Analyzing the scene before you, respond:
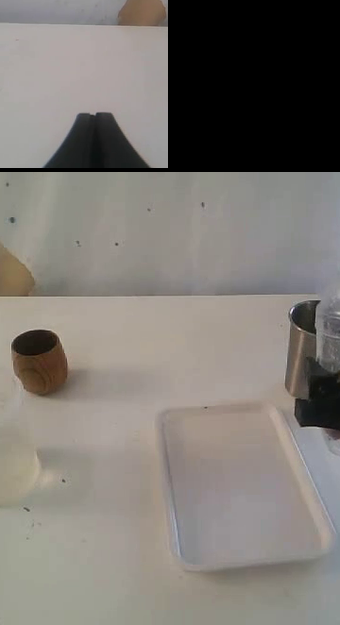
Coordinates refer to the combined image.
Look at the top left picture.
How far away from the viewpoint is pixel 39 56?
596mm

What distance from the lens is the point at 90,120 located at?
111 millimetres

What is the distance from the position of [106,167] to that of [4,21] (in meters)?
0.752

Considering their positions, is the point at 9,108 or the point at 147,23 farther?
the point at 147,23

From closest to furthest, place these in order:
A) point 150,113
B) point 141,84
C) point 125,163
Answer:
point 125,163 < point 150,113 < point 141,84

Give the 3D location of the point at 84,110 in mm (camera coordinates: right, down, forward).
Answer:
(1, 37, 447)

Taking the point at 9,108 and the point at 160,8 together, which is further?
the point at 160,8

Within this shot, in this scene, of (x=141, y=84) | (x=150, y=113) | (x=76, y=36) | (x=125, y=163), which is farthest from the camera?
(x=76, y=36)

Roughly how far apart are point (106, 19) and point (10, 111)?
39.7 centimetres

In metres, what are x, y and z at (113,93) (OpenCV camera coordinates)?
(0.044, 0.014, 0.483)

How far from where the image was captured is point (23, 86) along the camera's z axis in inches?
19.92

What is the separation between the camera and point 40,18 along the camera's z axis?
770 mm

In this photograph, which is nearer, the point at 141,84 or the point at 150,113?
the point at 150,113

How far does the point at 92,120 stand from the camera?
11.0 cm

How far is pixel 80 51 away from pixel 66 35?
0.093 m

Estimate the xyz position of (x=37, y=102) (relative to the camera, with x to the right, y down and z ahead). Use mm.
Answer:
(-68, 27, 466)

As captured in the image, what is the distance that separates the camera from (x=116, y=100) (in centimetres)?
46.5

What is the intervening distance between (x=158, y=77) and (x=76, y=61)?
150 millimetres

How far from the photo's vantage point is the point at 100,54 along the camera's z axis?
1.967ft

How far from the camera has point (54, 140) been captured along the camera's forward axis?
396mm

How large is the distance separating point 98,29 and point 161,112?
329 millimetres

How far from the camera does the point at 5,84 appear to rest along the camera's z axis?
1.670ft

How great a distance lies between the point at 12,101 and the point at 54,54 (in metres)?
0.160
